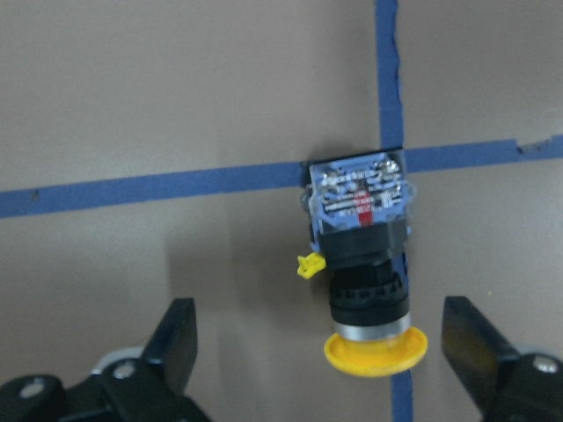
Is the camera closer to point (97,410) than to point (59,209)? Return JSON.
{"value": true}

Is the camera closer to the button at pixel (361,255) than to point (204,401)? Return JSON.
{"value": true}

how far away is point (405,78) from the button at pixel (361,255)
I need it in cm. Return JSON.
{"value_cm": 7.4}

How far is point (300,205) away from point (97,410)? I need it in cm. Return JSON.
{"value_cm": 10.0}

